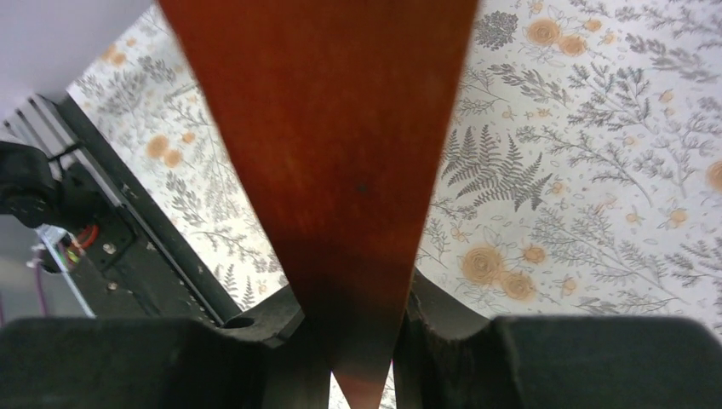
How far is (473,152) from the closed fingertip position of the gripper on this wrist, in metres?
0.336

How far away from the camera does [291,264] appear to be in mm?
66

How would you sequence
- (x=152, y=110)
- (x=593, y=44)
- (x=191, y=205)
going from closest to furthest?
(x=593, y=44) < (x=191, y=205) < (x=152, y=110)

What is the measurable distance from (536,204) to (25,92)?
867mm

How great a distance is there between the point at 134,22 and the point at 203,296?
1.773 ft

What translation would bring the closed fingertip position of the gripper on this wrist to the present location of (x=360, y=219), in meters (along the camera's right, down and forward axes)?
(0.000, -0.017, -0.092)

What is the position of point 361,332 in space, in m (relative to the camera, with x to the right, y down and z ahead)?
(-0.001, 0.030, 0.088)

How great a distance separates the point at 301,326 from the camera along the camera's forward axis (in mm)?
71

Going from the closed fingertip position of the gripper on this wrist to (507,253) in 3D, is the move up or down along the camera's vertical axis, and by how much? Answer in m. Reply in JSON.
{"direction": "down", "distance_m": 0.031}

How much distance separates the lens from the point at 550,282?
1.265 ft

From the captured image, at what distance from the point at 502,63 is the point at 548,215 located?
20.7cm

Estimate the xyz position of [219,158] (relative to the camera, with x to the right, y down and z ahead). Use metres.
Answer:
(-0.211, -0.073, 0.533)

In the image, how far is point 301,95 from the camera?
4.3 cm

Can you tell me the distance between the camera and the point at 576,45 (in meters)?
0.456

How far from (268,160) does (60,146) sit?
0.761 m

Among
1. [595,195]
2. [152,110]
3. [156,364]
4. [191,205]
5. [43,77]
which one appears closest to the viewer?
[156,364]

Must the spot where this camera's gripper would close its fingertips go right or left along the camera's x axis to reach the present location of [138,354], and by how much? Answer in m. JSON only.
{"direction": "left", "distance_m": 0.019}

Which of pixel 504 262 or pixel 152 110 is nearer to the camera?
pixel 504 262

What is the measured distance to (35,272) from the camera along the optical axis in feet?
1.789

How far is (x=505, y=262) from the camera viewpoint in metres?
0.402

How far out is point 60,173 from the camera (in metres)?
0.585

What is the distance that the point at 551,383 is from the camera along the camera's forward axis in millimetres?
29

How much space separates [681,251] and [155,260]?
624 mm

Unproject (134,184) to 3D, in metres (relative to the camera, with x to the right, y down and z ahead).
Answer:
(-0.350, -0.037, 0.558)

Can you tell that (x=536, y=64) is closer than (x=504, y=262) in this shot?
No

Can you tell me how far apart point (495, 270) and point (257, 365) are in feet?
1.278

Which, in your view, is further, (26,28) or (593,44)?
(26,28)
